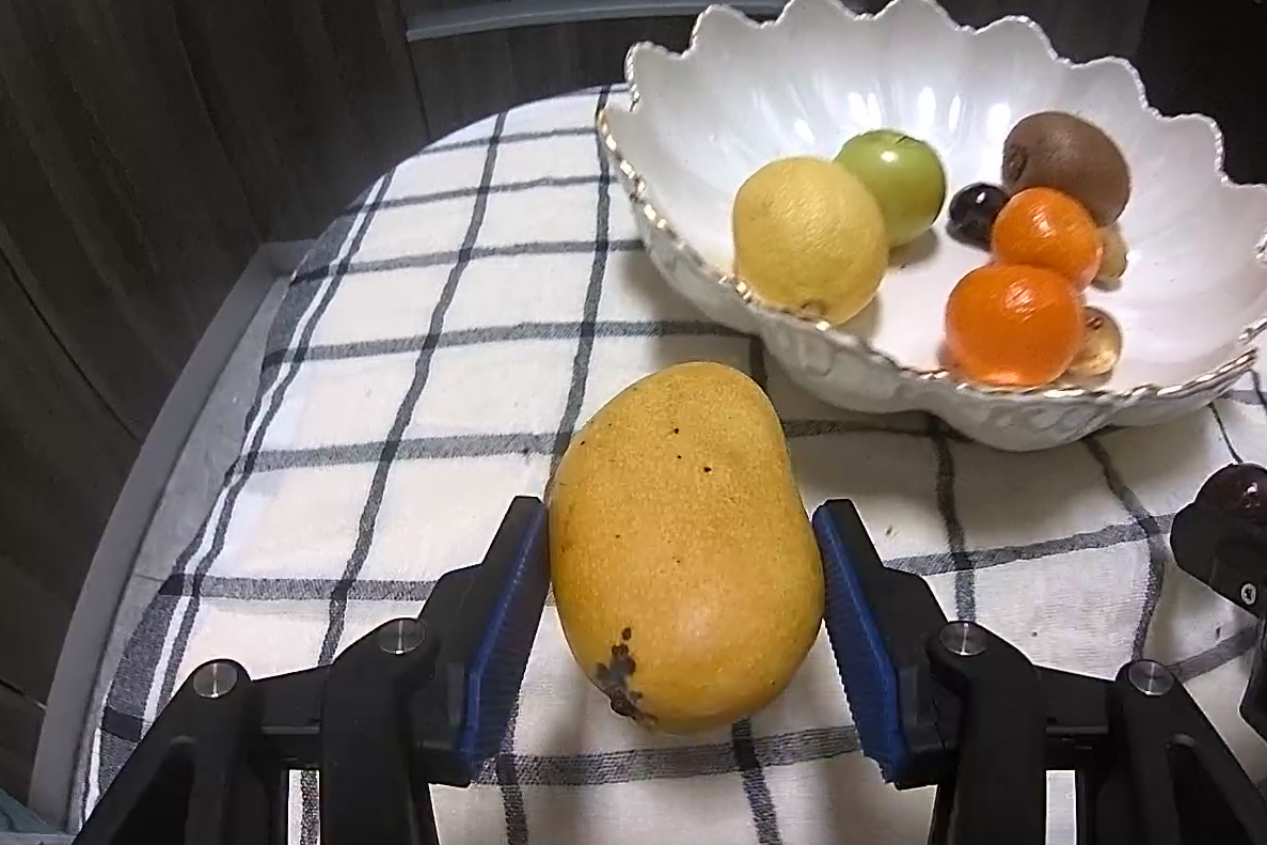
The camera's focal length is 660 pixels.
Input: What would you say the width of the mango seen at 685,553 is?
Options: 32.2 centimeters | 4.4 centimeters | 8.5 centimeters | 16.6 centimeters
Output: 4.4 centimeters
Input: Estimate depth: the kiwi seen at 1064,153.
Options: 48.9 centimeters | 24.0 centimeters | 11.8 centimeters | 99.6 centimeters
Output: 24.0 centimeters
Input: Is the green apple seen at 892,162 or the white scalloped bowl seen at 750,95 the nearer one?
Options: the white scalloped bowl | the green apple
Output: the green apple
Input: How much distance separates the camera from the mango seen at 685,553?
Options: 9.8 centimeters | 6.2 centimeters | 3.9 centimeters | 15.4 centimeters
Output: 9.8 centimeters
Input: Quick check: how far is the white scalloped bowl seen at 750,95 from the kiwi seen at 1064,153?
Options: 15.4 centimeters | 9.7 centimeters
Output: 15.4 centimeters
